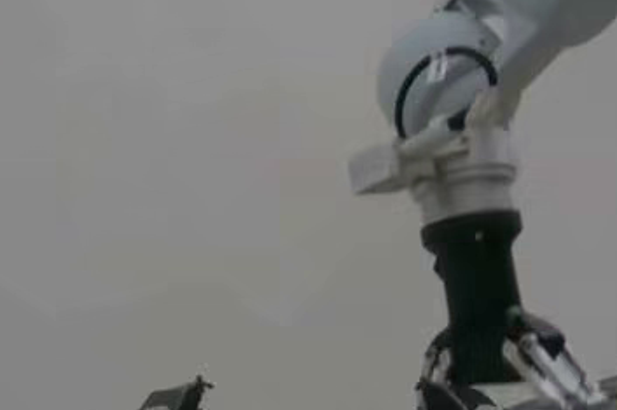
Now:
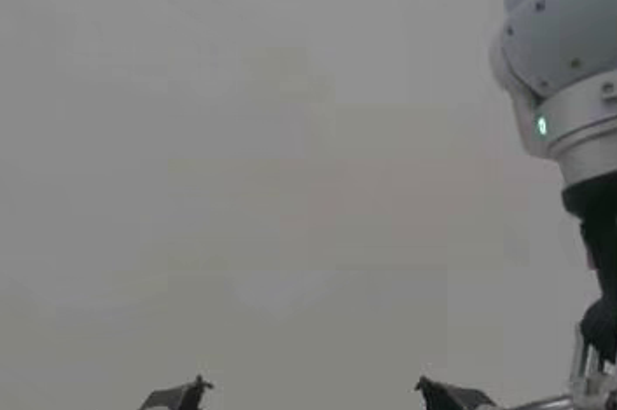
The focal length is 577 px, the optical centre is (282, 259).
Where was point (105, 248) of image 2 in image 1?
[98, 248]
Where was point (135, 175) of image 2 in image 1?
[127, 173]
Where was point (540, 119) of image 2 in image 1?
moved
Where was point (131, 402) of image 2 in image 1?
[128, 404]
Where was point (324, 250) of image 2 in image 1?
[321, 246]
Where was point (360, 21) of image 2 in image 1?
[353, 12]
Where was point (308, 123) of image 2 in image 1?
[302, 116]
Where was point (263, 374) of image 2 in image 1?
[261, 373]
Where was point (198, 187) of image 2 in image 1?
[191, 184]
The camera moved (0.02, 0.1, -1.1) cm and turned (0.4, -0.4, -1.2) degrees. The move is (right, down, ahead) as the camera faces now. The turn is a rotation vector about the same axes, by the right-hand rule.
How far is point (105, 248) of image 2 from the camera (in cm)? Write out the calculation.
Same point in image 1: (98, 248)
Lens distortion: small
Without the rotation = (98, 248) rotated by (-0.4, 0.4, 1.2) degrees = (103, 248)
Disparity in x = 103 - 105 = -2 px, too small to triangulate
Depth by eye ≈ 65.9 cm
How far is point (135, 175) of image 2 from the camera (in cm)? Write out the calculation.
Same point in image 1: (127, 173)
Lens distortion: small
Without the rotation = (127, 173) rotated by (-0.4, 0.4, 1.2) degrees = (133, 174)
Disparity in x = 133 - 135 = -2 px, too small to triangulate
Depth by eye ≈ 67.0 cm
